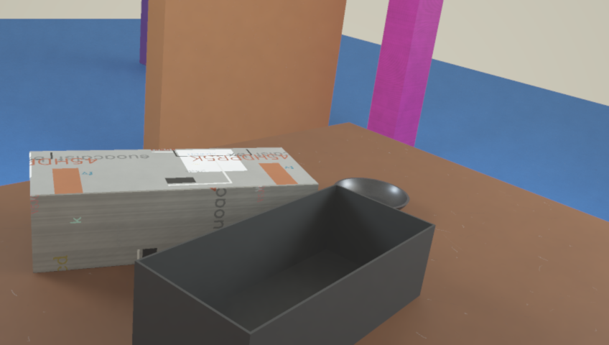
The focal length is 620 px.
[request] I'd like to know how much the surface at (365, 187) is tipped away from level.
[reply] approx. 42°
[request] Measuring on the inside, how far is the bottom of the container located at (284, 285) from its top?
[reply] approx. 70mm
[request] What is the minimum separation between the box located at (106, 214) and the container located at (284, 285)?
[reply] approx. 10mm
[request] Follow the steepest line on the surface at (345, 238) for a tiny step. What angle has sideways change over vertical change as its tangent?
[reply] approx. 0°
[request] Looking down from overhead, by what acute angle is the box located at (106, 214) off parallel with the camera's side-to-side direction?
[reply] approx. 23°
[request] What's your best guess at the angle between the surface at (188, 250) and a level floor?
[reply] approx. 90°
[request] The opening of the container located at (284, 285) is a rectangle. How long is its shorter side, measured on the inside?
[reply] approx. 106mm
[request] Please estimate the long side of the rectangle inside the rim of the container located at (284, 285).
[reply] approx. 232mm
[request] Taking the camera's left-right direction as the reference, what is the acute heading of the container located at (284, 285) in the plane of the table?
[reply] approx. 51°
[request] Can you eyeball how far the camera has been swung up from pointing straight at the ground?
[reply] approx. 69°
